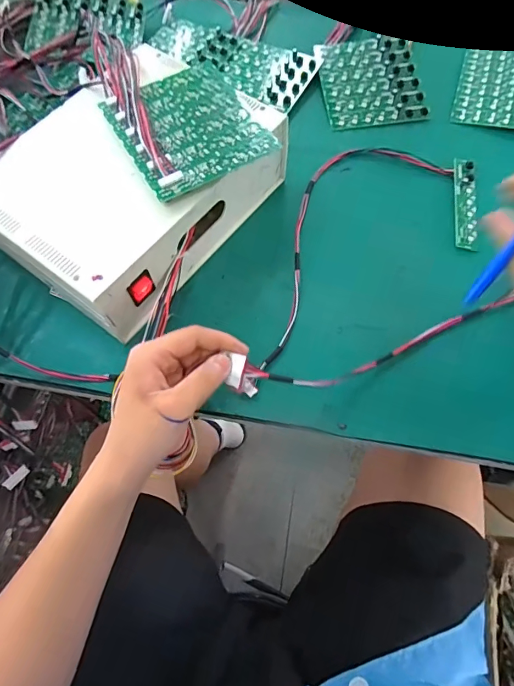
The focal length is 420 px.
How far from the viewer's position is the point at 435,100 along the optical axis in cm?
51.1

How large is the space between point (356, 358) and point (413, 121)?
309 mm

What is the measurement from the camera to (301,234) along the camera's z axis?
0.44m

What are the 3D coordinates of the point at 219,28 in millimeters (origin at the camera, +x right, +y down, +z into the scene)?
(-50, -420, 569)

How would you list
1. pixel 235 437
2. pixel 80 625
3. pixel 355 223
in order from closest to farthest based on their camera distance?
pixel 80 625
pixel 355 223
pixel 235 437

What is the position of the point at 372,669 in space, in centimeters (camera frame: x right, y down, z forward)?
(11.1, 31.2, 40.7)

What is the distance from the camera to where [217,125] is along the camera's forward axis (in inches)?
15.19

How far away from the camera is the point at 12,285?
0.43 m

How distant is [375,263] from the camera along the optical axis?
0.43 metres

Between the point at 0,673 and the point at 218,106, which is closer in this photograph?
the point at 0,673

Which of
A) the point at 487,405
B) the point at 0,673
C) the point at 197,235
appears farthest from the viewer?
the point at 197,235

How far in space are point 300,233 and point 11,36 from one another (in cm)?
46.4

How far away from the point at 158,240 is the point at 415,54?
0.43 metres

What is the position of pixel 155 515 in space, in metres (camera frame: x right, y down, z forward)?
(-0.132, 0.224, 0.552)

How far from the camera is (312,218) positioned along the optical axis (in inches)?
17.74

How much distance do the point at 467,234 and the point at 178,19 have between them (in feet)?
1.59

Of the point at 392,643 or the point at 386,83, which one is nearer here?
the point at 392,643

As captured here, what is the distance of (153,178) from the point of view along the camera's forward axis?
1.177 feet

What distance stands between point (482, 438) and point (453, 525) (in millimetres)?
153

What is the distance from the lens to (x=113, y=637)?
1.626 ft

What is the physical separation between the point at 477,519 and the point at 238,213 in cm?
47.5

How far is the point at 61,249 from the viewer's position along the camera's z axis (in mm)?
343
